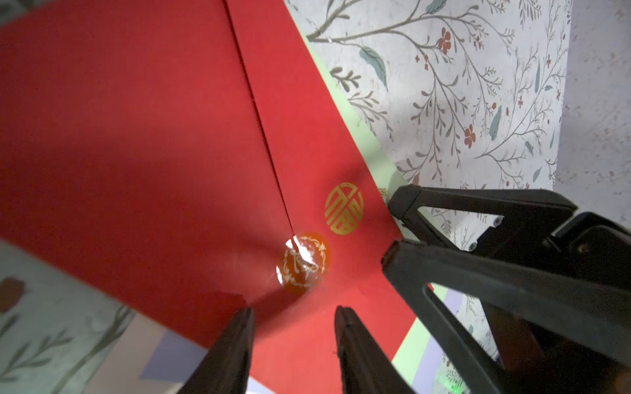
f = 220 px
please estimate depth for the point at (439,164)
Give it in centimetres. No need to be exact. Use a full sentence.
Measured from the camera, the point at (439,164) is 16 centimetres away.
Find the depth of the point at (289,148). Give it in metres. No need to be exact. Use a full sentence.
Measured from the camera, the point at (289,148) is 0.10 metres away.
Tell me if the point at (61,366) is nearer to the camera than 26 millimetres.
No
